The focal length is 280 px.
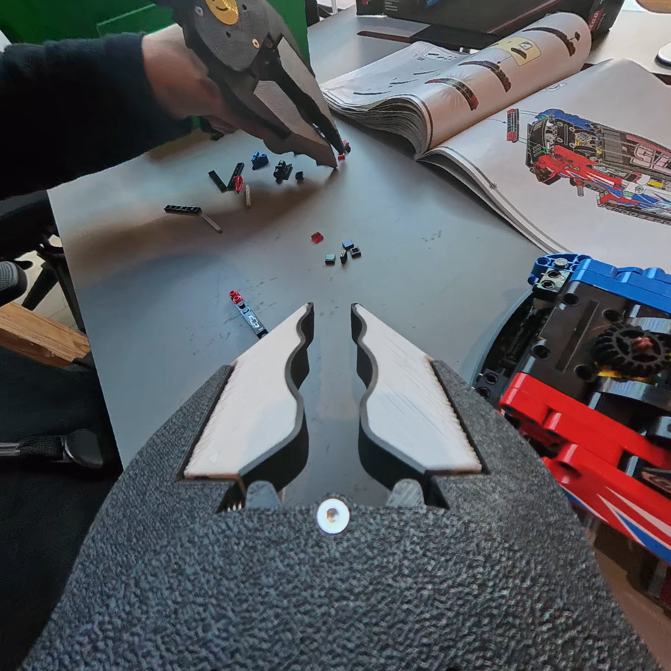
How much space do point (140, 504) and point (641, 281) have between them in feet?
0.652

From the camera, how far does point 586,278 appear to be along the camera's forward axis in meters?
0.132

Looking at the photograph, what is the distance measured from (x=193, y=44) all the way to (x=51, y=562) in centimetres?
34.6

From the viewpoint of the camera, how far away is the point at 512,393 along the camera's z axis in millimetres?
113

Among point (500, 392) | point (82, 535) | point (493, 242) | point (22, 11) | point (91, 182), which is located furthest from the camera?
point (22, 11)

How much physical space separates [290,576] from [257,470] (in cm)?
2.3

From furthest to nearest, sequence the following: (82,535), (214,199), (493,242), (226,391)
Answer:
(214,199)
(493,242)
(82,535)
(226,391)

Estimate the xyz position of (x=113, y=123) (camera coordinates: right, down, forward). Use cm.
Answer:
(-20.0, -19.1, 25.4)

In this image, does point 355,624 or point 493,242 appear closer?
point 355,624

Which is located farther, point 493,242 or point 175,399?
point 493,242

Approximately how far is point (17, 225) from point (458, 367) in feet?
4.488

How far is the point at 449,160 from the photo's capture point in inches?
10.28

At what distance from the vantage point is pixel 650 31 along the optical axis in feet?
1.104

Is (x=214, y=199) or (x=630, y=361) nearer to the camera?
(x=630, y=361)

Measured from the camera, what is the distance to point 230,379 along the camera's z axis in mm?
88

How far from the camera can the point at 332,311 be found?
0.695 ft

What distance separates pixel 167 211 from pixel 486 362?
357 millimetres

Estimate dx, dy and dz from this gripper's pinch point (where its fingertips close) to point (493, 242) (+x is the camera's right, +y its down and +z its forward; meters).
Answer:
(0.123, -0.058, 0.066)

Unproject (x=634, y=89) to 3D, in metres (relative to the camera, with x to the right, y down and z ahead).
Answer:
(0.259, -0.213, 0.244)

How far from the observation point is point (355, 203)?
0.273 meters

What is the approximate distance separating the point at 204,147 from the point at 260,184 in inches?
5.87

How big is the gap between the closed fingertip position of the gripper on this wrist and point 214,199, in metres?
0.258

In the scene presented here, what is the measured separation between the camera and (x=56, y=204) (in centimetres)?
37.9

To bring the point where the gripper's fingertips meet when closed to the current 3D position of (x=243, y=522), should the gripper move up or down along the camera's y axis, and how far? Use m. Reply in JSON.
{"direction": "down", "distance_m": 0.048}

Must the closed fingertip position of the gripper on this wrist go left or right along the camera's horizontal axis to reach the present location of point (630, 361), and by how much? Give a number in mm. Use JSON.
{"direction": "right", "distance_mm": 108}

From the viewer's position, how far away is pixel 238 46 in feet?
0.723

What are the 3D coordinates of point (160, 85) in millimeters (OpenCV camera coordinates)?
(-153, -218, 246)
